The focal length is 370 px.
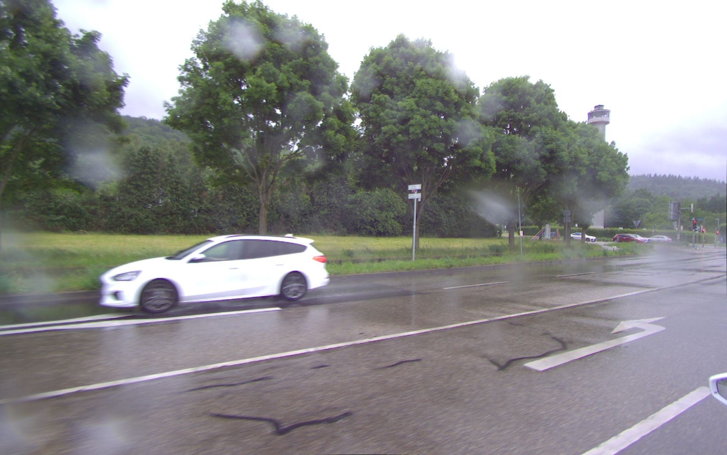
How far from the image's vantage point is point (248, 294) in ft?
26.3

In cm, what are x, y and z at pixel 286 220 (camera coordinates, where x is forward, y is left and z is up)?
(4942, 1052, 130)

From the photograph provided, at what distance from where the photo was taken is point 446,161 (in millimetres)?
21203

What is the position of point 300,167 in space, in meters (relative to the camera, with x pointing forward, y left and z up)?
(18.14, 3.20, 2.94)

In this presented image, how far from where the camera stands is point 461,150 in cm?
2048

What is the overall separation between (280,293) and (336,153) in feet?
38.6

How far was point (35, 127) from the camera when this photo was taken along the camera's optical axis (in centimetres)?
1325

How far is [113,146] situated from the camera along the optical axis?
15.8 metres

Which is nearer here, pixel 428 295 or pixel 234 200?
pixel 428 295

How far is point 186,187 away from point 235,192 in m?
5.44

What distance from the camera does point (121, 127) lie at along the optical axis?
15.8 metres

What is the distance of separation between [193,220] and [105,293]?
35592mm

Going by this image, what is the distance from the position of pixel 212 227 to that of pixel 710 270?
142ft

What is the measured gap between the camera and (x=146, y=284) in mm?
9595

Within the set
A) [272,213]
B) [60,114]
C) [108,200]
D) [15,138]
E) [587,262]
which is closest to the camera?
[60,114]

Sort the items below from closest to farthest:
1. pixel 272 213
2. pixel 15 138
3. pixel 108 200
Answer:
pixel 15 138, pixel 108 200, pixel 272 213

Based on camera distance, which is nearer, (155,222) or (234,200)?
(155,222)

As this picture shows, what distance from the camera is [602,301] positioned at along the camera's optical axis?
8224 mm

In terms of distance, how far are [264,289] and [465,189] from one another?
22460 millimetres

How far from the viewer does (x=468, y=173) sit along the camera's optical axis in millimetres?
23602

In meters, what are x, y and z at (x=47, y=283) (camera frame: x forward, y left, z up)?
(8.73, 7.46, -1.19)

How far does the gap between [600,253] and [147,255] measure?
83.2 ft

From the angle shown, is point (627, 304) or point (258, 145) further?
point (258, 145)
